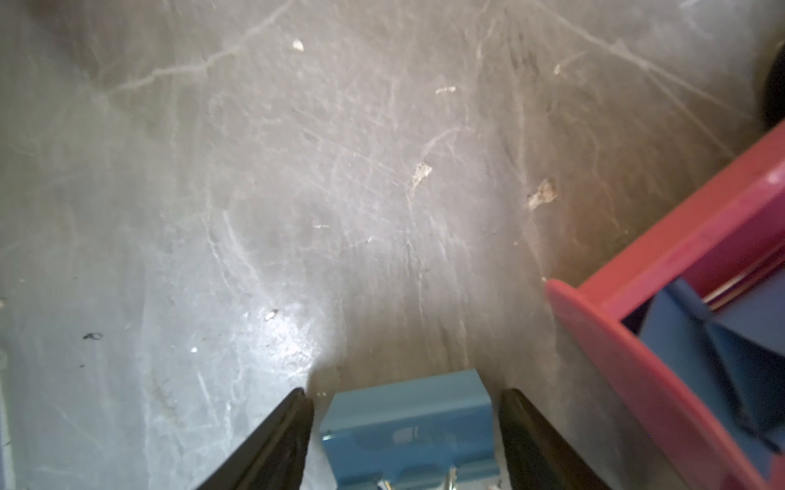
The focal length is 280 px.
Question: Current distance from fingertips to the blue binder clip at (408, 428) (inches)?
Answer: 0.5 in

